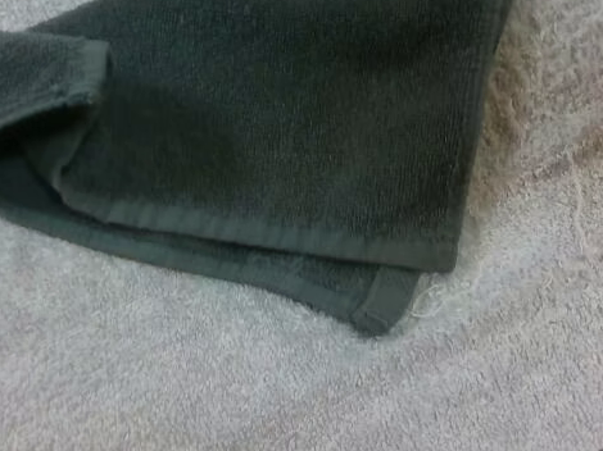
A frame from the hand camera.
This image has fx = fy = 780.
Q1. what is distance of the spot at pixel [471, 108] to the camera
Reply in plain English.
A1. The depth is 13.5in.

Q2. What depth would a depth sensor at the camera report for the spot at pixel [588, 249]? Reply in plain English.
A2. It's roughly 13.2in from the lens.

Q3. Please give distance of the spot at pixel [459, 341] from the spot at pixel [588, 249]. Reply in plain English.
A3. I'd say 2.8in.

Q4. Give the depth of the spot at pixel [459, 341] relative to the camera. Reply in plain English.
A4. Looks like 12.8in.

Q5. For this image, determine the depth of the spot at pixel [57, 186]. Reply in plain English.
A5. About 13.0in.

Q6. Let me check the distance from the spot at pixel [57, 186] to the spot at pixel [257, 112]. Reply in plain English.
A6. Best guess: 3.5in.

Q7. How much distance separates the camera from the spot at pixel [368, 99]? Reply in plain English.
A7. Maybe 13.6in.

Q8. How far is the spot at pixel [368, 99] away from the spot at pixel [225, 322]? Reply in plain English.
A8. Around 4.6in.

